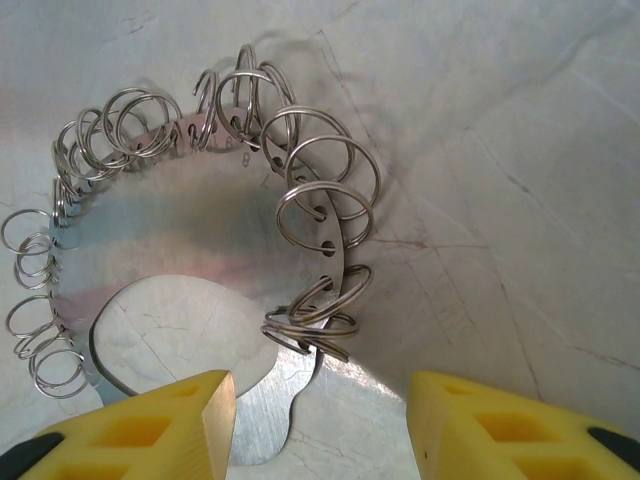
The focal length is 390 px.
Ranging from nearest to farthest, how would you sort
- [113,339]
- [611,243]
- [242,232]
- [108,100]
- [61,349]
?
[611,243]
[242,232]
[108,100]
[113,339]
[61,349]

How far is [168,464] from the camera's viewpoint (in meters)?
0.056

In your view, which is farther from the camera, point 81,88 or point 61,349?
point 61,349

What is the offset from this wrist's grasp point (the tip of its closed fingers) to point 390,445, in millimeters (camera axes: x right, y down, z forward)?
(17, 16, 5)

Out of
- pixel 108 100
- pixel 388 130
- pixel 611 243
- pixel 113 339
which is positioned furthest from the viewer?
pixel 113 339

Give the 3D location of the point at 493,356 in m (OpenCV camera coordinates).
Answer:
(0.037, 0.024, 0.081)

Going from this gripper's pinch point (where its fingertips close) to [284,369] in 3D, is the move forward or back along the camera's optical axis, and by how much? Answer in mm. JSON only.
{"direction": "forward", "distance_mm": 22}

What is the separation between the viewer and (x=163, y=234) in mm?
141

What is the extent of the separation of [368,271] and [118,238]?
112 millimetres

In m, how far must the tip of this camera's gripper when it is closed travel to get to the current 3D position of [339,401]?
0.015

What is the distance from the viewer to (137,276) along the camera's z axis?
0.153 metres

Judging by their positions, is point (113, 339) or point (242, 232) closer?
point (242, 232)

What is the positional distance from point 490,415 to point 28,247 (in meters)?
0.235

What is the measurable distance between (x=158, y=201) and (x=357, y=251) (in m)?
0.081

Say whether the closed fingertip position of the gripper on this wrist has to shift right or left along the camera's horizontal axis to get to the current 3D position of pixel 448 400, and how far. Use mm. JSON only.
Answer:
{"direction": "right", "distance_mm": 23}

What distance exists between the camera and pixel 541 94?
72 mm

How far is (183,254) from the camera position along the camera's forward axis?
135mm

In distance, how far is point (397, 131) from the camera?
88 mm

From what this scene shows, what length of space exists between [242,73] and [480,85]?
0.062m

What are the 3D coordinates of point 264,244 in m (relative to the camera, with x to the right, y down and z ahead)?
(-0.015, 0.001, 0.114)

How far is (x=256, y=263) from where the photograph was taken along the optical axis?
0.117 metres

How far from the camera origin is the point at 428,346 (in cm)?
8.9

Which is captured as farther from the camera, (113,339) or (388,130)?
(113,339)

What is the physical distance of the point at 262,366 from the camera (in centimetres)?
12.0

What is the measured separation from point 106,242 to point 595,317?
0.547ft

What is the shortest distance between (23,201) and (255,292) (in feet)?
0.552

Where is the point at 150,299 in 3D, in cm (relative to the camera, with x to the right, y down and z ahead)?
(-6.3, 2.2, 15.0)
